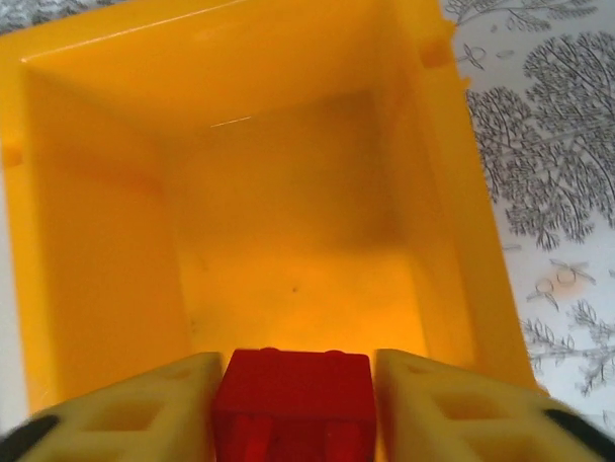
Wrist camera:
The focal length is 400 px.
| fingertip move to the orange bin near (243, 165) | left by 0.023 meters / up by 0.019 meters / forward by 0.098 meters |
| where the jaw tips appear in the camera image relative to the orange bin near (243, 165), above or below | below |
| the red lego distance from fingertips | 0.020 meters |
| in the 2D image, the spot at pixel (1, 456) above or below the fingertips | below |
